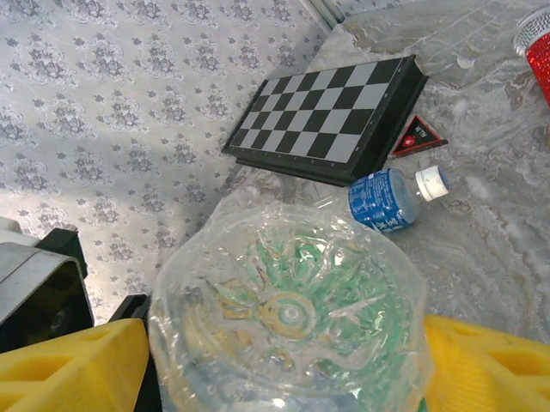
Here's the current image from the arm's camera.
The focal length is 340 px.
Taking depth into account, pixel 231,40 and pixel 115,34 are 20.6 cm apart.
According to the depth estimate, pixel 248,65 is 67.3 cm from the camera.
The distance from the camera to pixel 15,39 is 48.1 cm.
